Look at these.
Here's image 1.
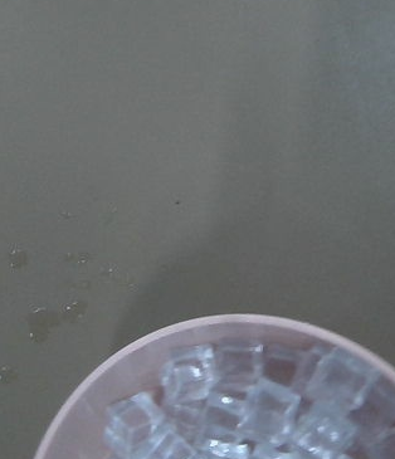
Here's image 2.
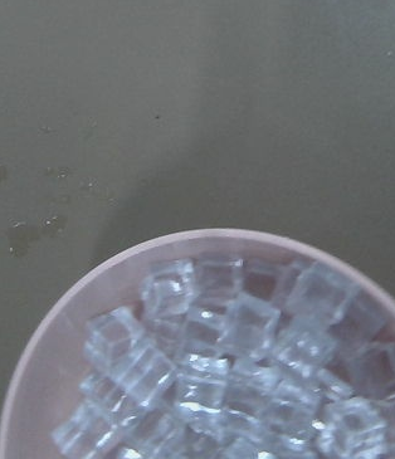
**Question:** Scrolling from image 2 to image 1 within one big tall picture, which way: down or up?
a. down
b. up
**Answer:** b

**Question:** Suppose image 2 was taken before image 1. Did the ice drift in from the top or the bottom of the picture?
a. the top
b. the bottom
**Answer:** a

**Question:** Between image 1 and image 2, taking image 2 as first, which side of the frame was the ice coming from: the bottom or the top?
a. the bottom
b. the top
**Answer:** b

